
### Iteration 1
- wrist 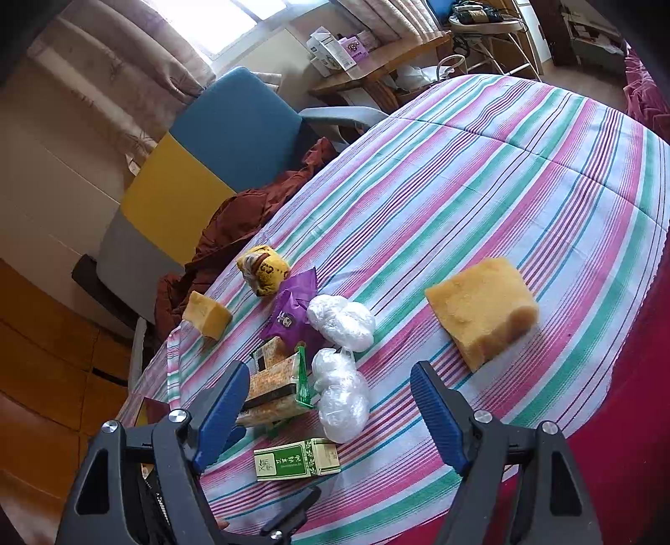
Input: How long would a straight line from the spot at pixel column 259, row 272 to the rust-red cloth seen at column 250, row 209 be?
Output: That's roughly 11.9 in.
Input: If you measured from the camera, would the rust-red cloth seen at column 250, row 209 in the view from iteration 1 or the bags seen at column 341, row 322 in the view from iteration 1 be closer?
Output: The bags, by the look of it.

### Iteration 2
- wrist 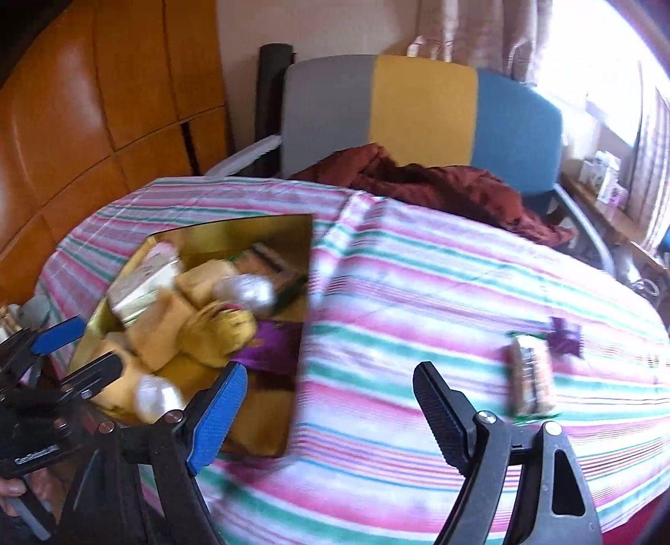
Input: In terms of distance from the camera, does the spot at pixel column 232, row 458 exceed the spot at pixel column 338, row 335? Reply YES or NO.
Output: NO
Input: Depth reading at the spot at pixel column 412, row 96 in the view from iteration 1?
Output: The spot at pixel column 412, row 96 in the view from iteration 1 sits about 27.0 in away.
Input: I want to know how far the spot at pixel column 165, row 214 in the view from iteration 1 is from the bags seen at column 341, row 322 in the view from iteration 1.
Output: Around 37.4 in, point to point.
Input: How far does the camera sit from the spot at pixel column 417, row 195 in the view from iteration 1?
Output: Its depth is about 10.7 in.
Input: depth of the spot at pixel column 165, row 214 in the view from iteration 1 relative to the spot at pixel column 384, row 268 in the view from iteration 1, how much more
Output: Approximately 22.4 in.
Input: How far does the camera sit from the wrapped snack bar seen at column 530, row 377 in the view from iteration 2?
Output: It's about 7.5 in away.
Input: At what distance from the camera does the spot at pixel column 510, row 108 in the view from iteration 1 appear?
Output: Maybe 9.2 in.
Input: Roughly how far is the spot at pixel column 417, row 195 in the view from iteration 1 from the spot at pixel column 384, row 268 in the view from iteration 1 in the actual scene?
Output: Roughly 4.0 in in a straight line.
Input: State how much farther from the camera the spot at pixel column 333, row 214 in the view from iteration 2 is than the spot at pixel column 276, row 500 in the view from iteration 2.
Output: Around 10.3 in, I think.
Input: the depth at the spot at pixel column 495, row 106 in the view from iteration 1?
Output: Somewhere near 10.0 in.
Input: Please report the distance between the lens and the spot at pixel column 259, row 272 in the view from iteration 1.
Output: Its depth is about 12.5 in.
